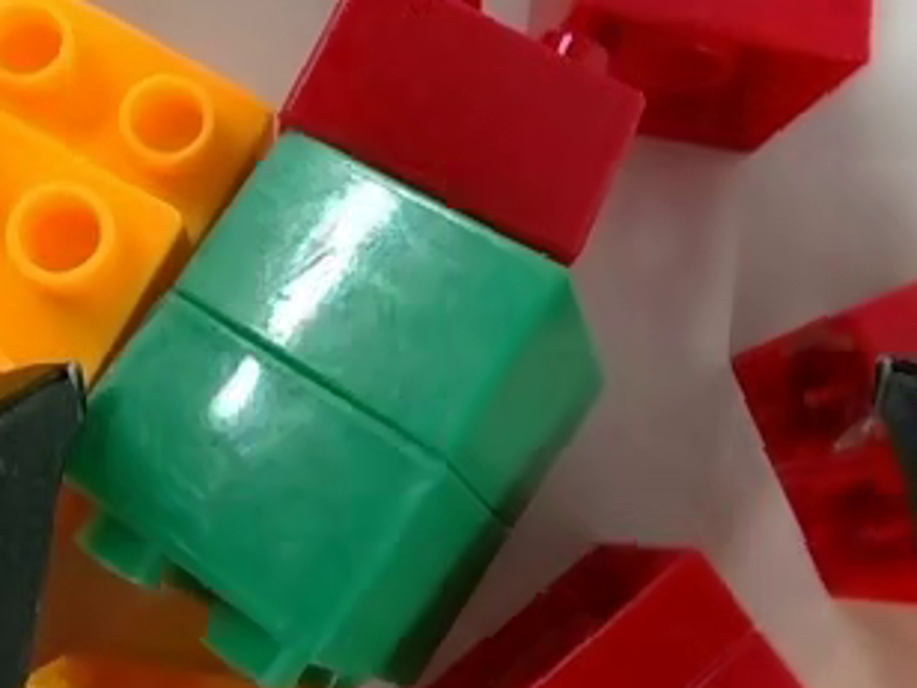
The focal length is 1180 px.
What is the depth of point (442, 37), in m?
0.10
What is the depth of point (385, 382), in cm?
9.6
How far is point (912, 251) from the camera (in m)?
0.13
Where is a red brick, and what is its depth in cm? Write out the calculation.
Pixel: (465, 105)
Edges: (327, 29), (614, 166)
Size in pixels = √((614 − 327)² + (166 − 29)²) = 318 px
Actual size ≈ 2.8 cm
Distance from the camera = focal length × actual size ÷ size in pixels = 1180 × 2.8 ÷ 318 = 10.4 cm
